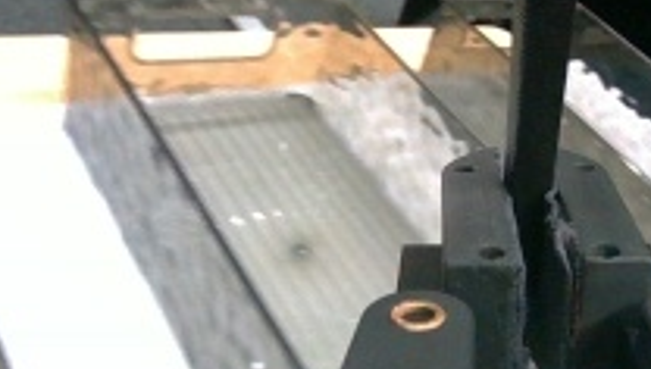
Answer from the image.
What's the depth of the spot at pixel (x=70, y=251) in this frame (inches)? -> I'd say 12.7 in.
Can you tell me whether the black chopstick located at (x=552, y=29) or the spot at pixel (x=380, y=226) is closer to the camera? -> The black chopstick located at (x=552, y=29) is closer.
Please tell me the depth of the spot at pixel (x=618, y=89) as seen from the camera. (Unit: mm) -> 512 mm, roughly.
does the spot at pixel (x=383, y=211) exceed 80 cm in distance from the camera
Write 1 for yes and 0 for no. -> 0
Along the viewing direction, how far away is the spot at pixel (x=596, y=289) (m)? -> Somewhere near 0.072 m.
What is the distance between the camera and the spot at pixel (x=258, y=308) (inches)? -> It's 8.8 in away.
